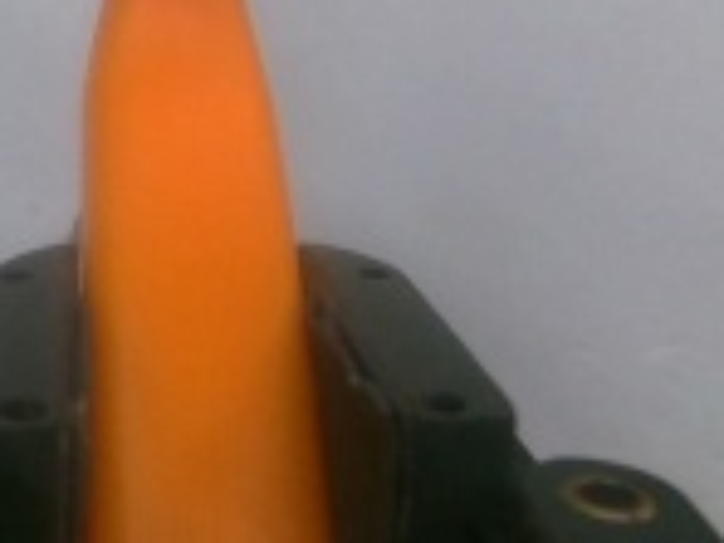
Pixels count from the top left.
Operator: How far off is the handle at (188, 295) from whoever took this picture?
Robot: The handle at (188, 295) sits about 8.9 cm away.
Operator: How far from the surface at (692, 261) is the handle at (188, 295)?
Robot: Approximately 14.2 cm.
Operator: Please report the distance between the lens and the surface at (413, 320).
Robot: Roughly 9.3 cm.
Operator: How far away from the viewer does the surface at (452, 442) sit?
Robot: 7.7 cm or so.
